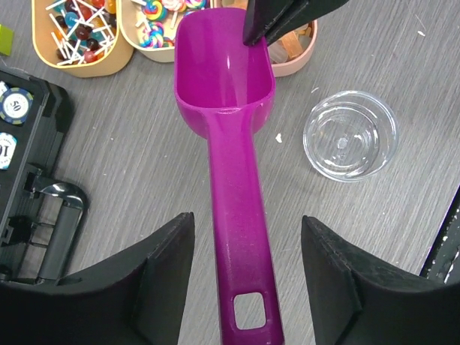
the scoop at (224, 78) distance from viewpoint (centimetres) = 22.3
fingertip advance needed to reach the beige tray at (113, 61) (centimetres) = 24.9
lateral correction for the scoop at (224, 78) = left
the beige tray at (113, 61) sideways distance from gripper (centimetres) = 15.0 left
